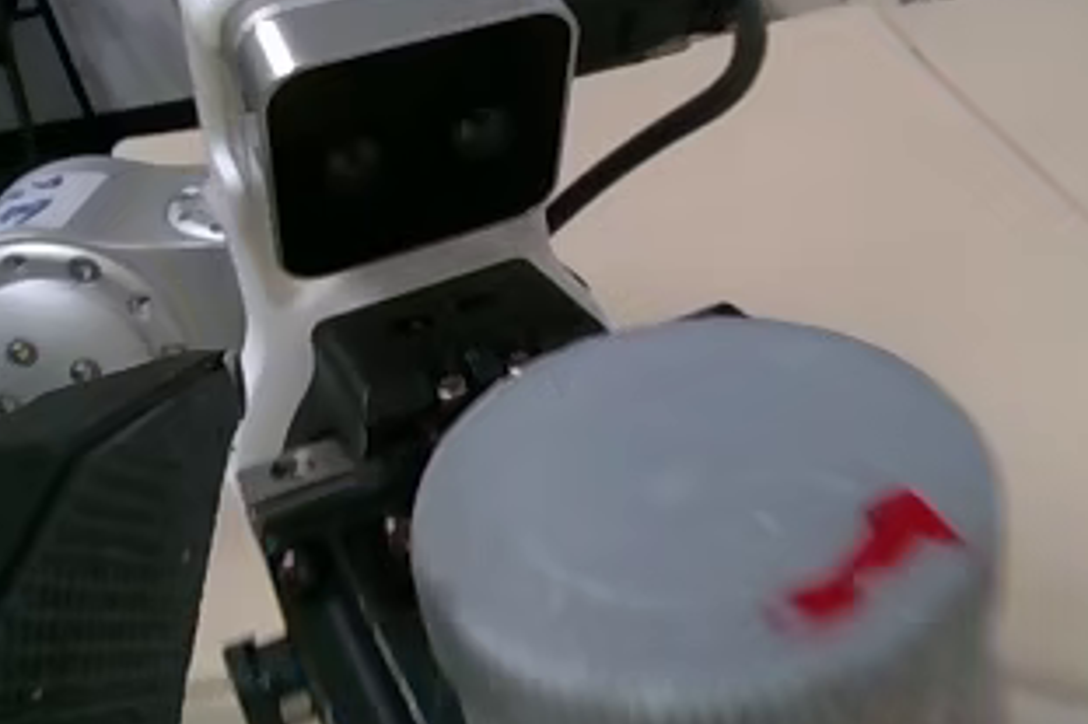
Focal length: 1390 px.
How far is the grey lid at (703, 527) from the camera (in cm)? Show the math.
Actual size ≈ 4.6 cm
Endpoints: (413, 555), (998, 499)
Size in the image = √((998 - 413)² + (555 - 499)²) = 588 px
Depth = focal length · actual size / size in the image = 1390 · 4.6 / 588 = 10.9 cm
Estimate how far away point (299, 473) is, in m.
0.184
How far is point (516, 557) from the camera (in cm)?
10.7
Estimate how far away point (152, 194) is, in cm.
27.0
